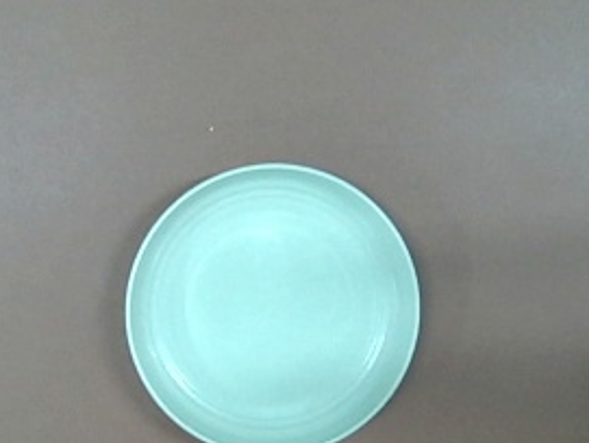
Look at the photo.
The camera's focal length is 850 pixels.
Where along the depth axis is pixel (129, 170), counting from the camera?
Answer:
The camera is separated from pixel (129, 170) by 54.3 cm.
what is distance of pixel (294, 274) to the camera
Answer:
The depth of pixel (294, 274) is 55.2 cm.
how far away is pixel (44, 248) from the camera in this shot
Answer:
The photo places pixel (44, 248) at a depth of 54.0 cm.
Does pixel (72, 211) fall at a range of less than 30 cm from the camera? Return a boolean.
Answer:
false
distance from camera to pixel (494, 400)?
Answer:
The scene depth at pixel (494, 400) is 56.1 cm.
